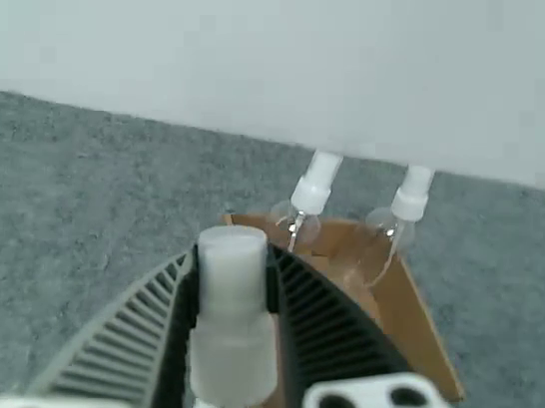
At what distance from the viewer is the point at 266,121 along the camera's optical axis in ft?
1.624

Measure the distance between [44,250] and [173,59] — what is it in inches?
8.55

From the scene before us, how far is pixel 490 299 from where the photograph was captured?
0.428 m

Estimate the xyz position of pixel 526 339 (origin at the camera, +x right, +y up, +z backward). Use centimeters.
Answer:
(22.6, -12.0, -41.0)

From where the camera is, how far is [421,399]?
75 mm

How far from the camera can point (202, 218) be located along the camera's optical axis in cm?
38.6

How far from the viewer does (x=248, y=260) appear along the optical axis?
0.406 feet

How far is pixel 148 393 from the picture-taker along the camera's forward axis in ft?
0.259

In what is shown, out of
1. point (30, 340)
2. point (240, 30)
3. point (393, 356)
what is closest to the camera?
point (393, 356)

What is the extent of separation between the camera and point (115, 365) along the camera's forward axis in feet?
0.280

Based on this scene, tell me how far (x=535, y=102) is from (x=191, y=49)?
1.240 feet

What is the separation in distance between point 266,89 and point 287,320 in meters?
0.395

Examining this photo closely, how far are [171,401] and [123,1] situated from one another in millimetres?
391

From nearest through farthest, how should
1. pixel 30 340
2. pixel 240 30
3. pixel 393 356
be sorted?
pixel 393 356 < pixel 30 340 < pixel 240 30

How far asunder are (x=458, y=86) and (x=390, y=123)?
0.258 ft

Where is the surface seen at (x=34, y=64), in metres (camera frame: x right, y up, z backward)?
(-0.226, 0.133, -0.421)

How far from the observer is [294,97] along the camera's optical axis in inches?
18.91

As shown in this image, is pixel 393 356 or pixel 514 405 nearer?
pixel 393 356

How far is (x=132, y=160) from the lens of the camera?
404 millimetres

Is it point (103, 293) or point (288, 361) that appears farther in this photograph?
point (103, 293)

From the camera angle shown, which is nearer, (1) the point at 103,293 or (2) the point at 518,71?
(1) the point at 103,293

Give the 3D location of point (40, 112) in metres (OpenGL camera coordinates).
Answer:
(-0.213, 0.084, -0.408)
